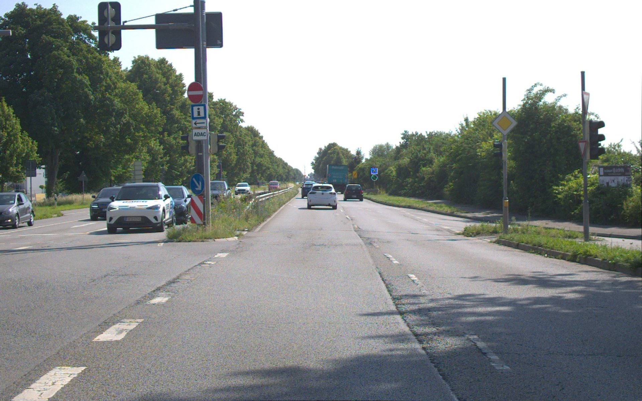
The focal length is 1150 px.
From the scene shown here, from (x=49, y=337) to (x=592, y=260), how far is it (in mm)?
12639

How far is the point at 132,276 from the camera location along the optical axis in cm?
1815

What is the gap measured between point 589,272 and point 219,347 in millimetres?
9546

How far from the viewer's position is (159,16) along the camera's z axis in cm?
3234

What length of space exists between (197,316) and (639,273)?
8.31m

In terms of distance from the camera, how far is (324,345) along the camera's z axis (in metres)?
10.3

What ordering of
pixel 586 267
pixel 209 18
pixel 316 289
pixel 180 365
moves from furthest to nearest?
1. pixel 209 18
2. pixel 586 267
3. pixel 316 289
4. pixel 180 365

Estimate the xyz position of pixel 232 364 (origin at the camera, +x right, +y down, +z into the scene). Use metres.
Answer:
(-0.70, 1.36, 9.28)

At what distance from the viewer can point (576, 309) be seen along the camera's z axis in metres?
13.1

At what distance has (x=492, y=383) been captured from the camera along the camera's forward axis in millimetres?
8439

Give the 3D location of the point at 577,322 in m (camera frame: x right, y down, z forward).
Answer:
(2.69, 1.30, 11.89)

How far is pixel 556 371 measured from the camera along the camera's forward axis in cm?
889

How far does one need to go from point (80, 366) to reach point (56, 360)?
400 millimetres

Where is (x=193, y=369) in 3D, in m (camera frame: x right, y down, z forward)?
(-1.01, 1.38, 9.17)

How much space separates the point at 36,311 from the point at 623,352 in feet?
22.3

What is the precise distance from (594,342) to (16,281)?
10201 millimetres

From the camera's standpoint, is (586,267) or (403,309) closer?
(403,309)

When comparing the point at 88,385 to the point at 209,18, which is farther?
the point at 209,18

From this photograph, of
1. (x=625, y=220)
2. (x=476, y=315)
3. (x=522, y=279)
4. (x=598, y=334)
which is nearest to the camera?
(x=598, y=334)

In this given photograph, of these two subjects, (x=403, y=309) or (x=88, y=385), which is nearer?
(x=88, y=385)

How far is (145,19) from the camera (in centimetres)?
3229

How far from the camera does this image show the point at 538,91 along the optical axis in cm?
5841

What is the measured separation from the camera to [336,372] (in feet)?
29.3
